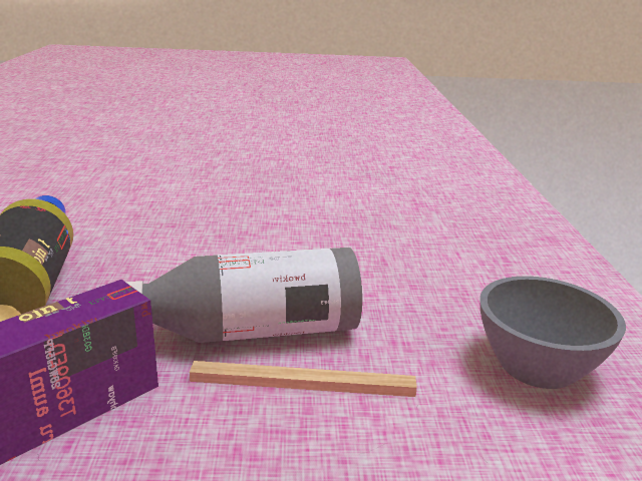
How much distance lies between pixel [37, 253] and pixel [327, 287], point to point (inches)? roughly 8.0 inches
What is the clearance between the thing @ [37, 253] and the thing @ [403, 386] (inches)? roughly 4.6 inches
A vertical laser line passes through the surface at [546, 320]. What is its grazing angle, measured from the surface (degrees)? roughly 28°
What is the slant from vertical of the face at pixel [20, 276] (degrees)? roughly 0°
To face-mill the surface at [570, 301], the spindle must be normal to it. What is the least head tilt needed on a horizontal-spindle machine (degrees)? roughly 17°
